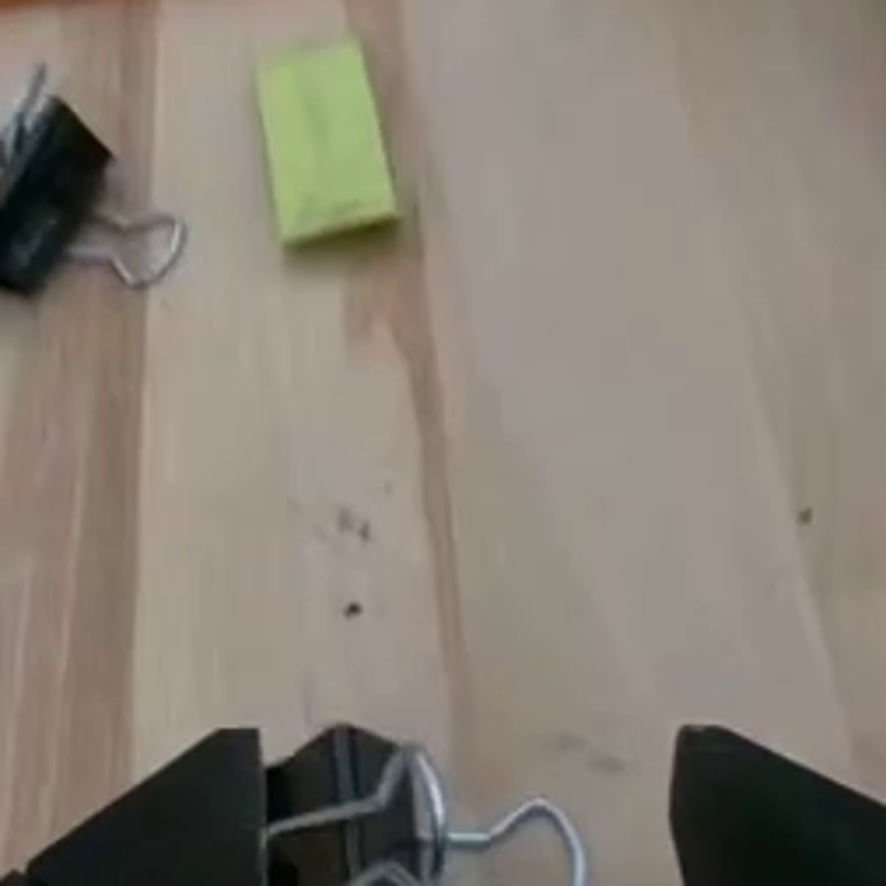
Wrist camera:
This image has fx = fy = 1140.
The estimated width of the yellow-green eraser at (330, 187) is 19 mm.
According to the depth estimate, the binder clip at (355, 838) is 144 mm from the camera.
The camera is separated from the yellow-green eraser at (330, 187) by 189 mm.
